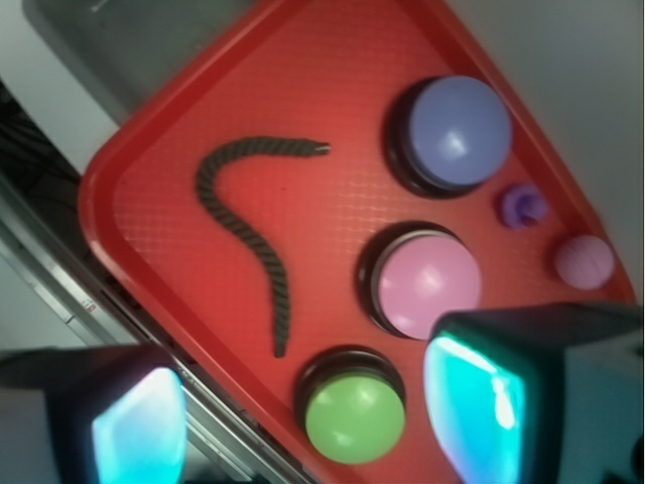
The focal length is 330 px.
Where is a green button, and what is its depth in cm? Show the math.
Position in the image: (355, 420)
Edge pixels: (305, 418), (404, 418)
Size in pixels = 404 - 305 = 99 px
Real size ~ 6.9 cm
Depth = focal length * real size / size in pixels = 330 * 6.9 / 99 = 23.0 cm
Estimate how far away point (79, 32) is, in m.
0.215
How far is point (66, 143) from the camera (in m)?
0.223
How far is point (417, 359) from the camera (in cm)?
25.6
